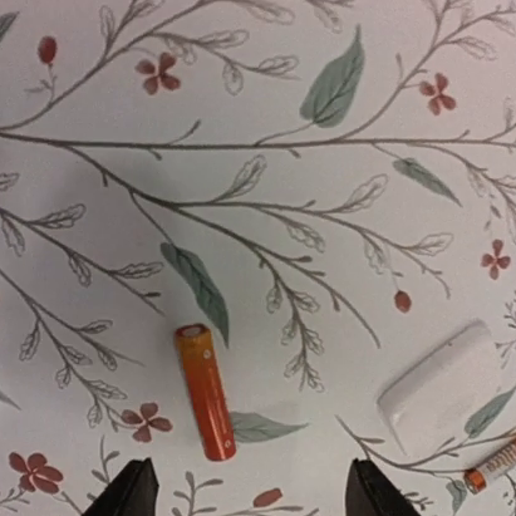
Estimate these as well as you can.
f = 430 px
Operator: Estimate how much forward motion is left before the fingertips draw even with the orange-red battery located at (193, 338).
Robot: About 3.7 centimetres
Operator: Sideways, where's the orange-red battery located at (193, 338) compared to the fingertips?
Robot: 1.6 centimetres left
